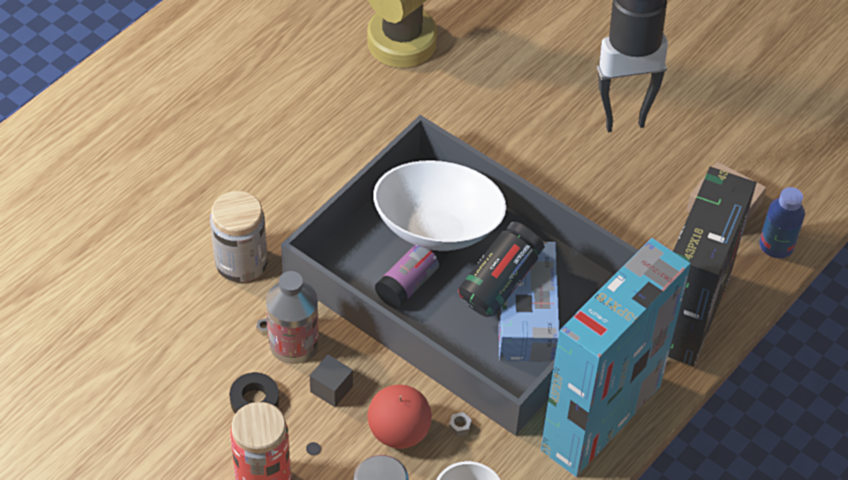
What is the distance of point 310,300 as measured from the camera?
91.43 inches

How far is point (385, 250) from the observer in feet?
8.228

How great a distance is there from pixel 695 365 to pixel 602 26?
0.628m

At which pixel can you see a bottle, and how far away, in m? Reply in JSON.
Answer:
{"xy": [783, 224], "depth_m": 2.463}

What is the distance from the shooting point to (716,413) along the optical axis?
3.294 m

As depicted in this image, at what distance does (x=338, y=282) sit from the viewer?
2.384 meters

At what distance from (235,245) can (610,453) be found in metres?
0.565

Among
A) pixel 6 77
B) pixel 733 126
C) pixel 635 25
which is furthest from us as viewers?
pixel 6 77

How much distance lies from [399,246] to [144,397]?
0.416 meters

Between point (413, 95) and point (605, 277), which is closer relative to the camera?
point (605, 277)

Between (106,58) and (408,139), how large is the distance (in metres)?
0.499

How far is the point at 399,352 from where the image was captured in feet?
7.868

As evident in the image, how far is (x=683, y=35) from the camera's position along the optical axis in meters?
2.776

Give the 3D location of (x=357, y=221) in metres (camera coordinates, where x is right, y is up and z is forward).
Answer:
(-0.094, 0.026, 2.537)

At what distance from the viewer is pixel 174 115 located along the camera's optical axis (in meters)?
2.650

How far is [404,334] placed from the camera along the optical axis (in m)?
2.356

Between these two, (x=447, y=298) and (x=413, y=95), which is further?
(x=413, y=95)

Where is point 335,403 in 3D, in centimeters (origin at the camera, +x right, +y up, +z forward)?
(-11.5, -21.3, 235.0)
